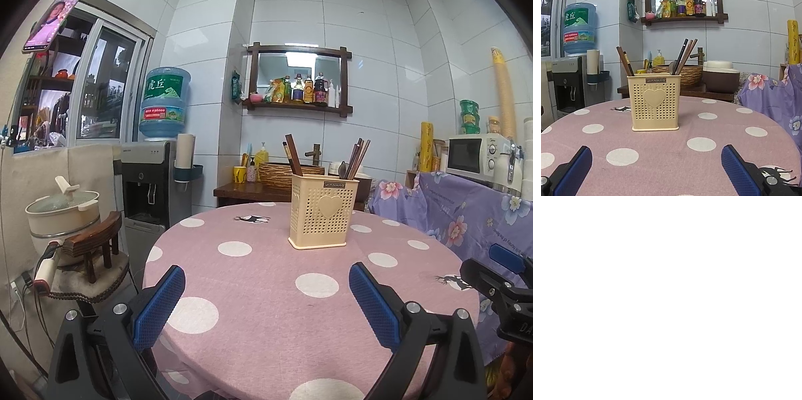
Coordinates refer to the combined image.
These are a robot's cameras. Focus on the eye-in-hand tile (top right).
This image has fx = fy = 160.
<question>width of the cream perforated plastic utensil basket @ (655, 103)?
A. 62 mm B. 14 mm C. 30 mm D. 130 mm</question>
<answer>D</answer>
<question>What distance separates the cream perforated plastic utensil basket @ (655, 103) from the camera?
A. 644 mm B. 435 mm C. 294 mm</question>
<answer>B</answer>
